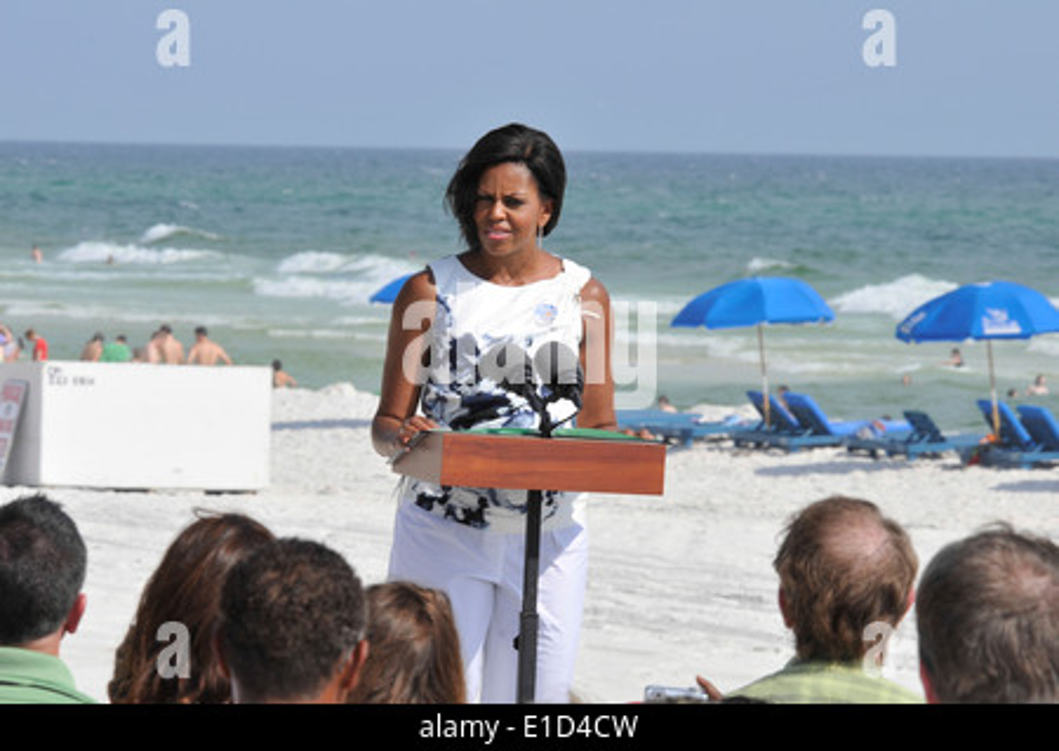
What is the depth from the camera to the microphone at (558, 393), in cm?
320.3
